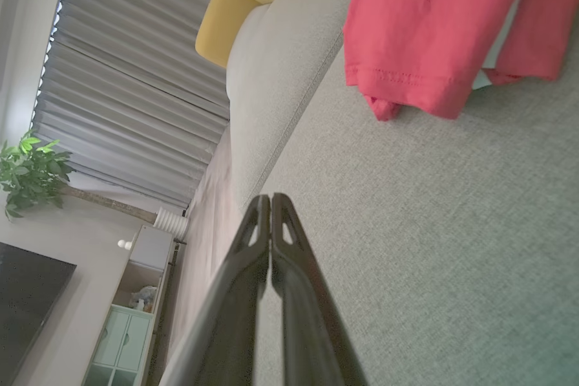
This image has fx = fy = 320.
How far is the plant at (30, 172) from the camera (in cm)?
313.9
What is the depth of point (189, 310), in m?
2.172
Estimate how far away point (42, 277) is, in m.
2.475
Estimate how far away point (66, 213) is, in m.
3.242
